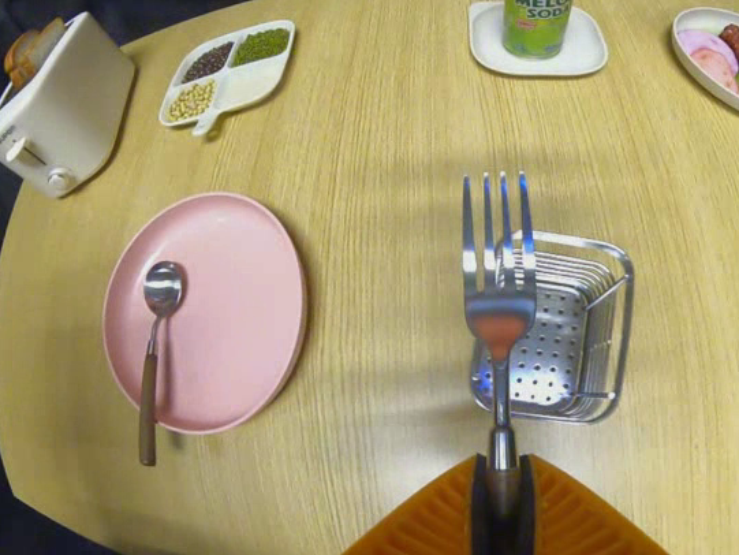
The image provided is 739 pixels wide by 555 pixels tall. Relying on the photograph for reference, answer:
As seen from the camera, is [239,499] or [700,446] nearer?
[700,446]

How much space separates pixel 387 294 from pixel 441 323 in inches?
1.86

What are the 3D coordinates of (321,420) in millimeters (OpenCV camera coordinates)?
(-40, 117, 313)

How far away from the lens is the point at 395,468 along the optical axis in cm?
28.9

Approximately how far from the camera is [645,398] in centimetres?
25.2

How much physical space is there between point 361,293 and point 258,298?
3.25 inches

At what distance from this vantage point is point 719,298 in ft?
0.839

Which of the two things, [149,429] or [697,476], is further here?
[149,429]

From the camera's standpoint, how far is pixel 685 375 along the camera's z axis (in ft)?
0.812

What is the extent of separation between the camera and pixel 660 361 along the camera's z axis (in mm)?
256

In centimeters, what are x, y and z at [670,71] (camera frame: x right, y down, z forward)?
(28.1, -24.5, 32.8)

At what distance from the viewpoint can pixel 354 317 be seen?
328 mm

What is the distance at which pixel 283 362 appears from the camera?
30.3 cm

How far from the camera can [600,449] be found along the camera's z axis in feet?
0.820

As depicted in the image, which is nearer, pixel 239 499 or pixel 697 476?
pixel 697 476

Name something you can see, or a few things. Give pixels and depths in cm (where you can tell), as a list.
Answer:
- white square coaster (585, 49): 35.3 cm
- fork (499, 297): 14.1 cm
- white divided dish (227, 75): 44.7 cm
- boxy cream toaster (59, 107)
- wire holder (560, 345)
- round table (383, 168): 36.5 cm

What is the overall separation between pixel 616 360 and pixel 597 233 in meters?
0.110

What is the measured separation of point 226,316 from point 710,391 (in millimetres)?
374
